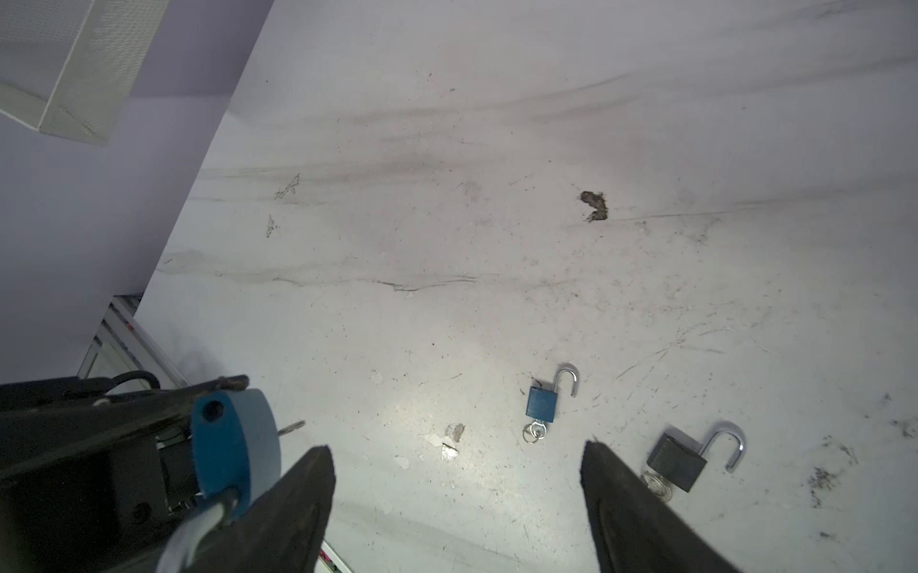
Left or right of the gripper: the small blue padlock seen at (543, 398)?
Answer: Right.
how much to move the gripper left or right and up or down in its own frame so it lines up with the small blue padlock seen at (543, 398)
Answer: Right by 3.3 inches; down by 5.3 inches.
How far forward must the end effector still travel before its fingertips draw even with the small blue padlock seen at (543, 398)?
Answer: Around 6.0 inches.
